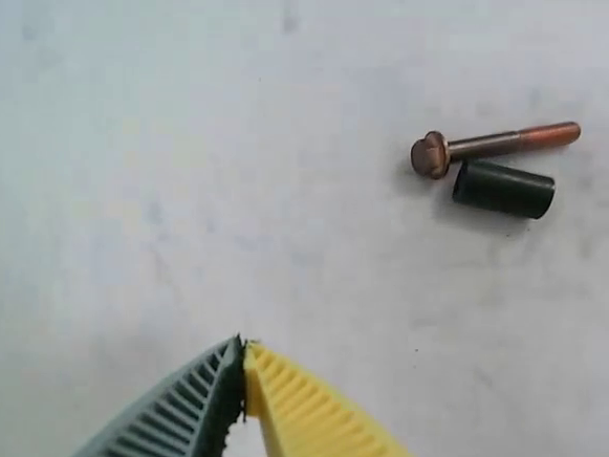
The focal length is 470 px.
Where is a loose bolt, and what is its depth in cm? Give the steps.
Pixel: (494, 145)
Opposite edges: (411, 156), (561, 146)
Span in pixels = √((561 − 411)² + (156 − 146)²) = 150 px
Real span ≈ 6.8 cm
Depth = focal length × real span ÷ span in pixels = 470 × 6.8 ÷ 150 = 21.3 cm
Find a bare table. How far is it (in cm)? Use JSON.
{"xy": [148, 157], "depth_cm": 22.0}
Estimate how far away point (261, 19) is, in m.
0.255
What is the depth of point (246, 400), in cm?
11.9
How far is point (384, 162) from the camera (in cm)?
21.3
